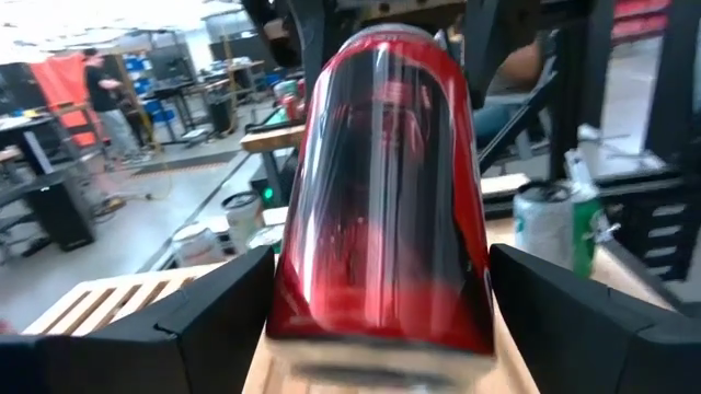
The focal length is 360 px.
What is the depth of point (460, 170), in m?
0.102
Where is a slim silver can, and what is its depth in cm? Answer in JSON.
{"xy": [543, 197], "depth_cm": 39.4}
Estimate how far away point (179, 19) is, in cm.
457.0
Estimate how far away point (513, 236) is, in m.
0.582
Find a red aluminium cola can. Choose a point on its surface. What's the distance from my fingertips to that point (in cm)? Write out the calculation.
Where the fingertips would meet: at (385, 261), depth ≈ 11.0 cm
Red aluminium cola can: at (380, 316), depth ≈ 7.7 cm
Ahead = object depth − fingertip depth = 7.7 − 11.0 = -3.3 cm
Right of the fingertips ≈ -0.4 cm
Down from the fingertips ≈ 0.7 cm
Straight-line distance = √(ahead² + right² + down²) = √((-3.3)² + (-0.4)² + 0.7²) = 3.4 cm
